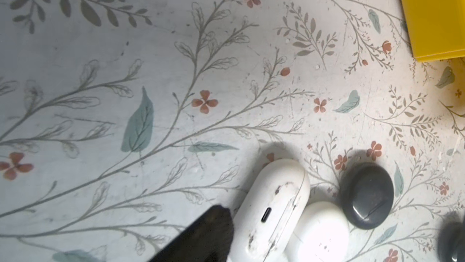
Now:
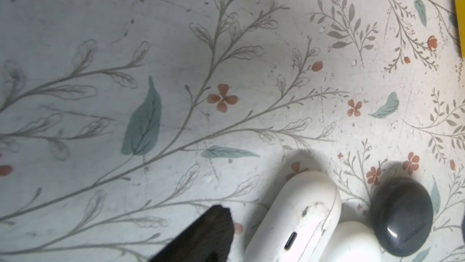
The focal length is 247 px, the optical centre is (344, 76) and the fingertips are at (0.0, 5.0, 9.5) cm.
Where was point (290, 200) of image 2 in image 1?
[265, 182]
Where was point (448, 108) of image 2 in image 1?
[405, 102]
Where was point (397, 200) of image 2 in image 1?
[360, 180]
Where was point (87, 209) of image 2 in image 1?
[94, 198]
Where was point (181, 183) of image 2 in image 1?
[172, 174]
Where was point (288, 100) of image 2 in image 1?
[261, 101]
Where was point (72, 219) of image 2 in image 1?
[82, 206]
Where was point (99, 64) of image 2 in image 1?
[101, 79]
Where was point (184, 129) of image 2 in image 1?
[173, 129]
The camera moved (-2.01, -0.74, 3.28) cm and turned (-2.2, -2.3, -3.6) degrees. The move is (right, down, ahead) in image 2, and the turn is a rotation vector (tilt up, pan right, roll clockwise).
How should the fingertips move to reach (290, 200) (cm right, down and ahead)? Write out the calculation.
In image 1: (265, 182)
Lens distortion: small
With the camera's turn undone = (265, 182) rotated by (2.2, 2.3, 3.6) degrees = (271, 165)
Parallax in y = 165 − 200 = -35 px
Pixels from centre = 165 − 76 = 89 px
Depth = (focal length × move down − pixels from centre × move ahead) ÷ parallax = (247 × (-0.74) − 89 × 3.28) ÷ (-35) = (-182.78 − 291.92) ÷ (-35) = -474.7 ÷ (-35) = 13.6 cm
Right of the camera ≈ -2.9 cm
Down from the camera ≈ 6.4 cm
From the fingertips = (right, down, depth) − fingertips = (-2.9, 6.4, 13.6) − (0.0, 5.0, 9.5) = (-2.9, 1.4, 4.1) cm
Between the fingers? no
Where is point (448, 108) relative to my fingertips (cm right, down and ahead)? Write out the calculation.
In image 1: (405, 102)
Lens distortion: small
With the camera's turn undone = (405, 102) rotated by (2.2, 2.3, 3.6) degrees = (414, 97)
Parallax in x = 414 − 448 = -34 px
Pixels from centre = 414 − 344 = 70 px
Depth = (focal length × move right − pixels from centre × move ahead) ÷ parallax = (247 × (-2.01) − 70 × 3.28) ÷ (-34) = (-496.47 − 229.6) ÷ (-34) = -726.07 ÷ (-34) = 21.4 cm
Right of the camera ≈ 9.0 cm
Down from the camera ≈ 2.6 cm
From the fingertips = (right, down, depth) − fingertips = (9.0, 2.6, 21.4) − (0.0, 5.0, 9.5) = (9.0, -2.4, 11.9) cm
Between the fingers? no
